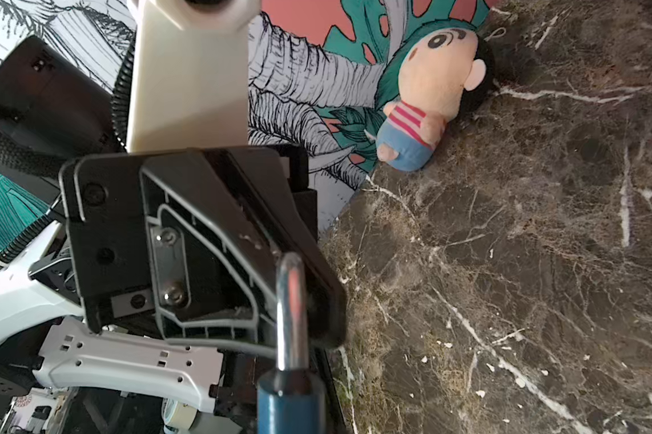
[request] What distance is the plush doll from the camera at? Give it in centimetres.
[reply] 44.7 cm
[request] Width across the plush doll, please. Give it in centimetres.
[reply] 9.0 cm
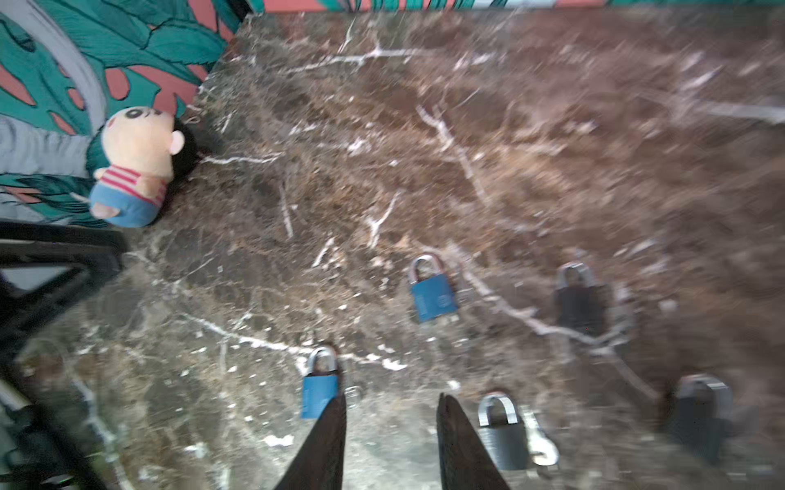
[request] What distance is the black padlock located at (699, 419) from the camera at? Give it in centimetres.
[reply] 18.8 cm
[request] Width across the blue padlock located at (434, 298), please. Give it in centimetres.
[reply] 3.6 cm
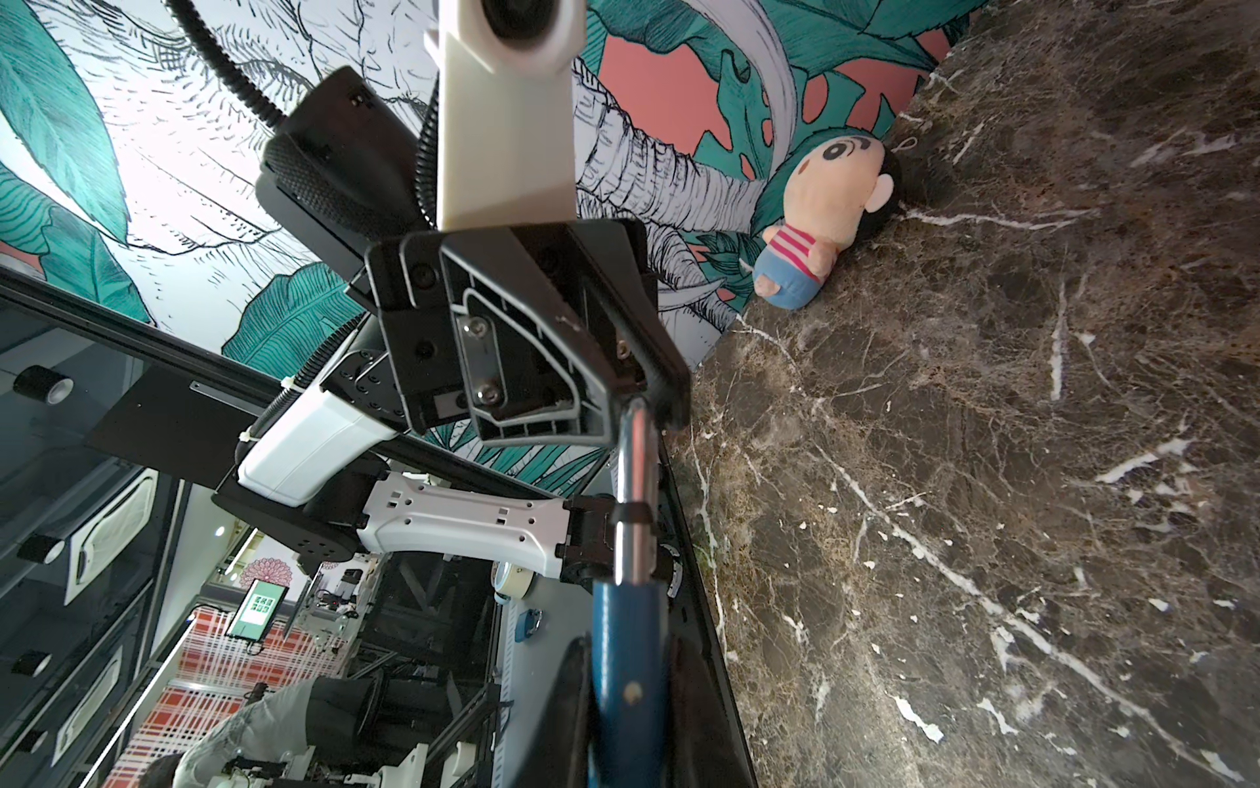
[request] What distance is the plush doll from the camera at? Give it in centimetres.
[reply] 43.2 cm
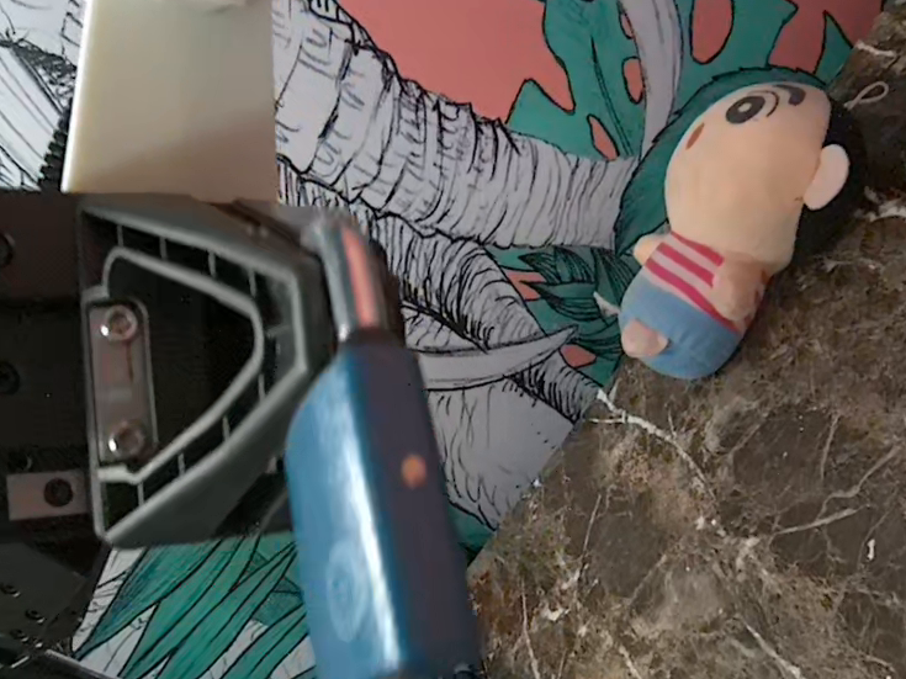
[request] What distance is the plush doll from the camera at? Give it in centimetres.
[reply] 46.4 cm
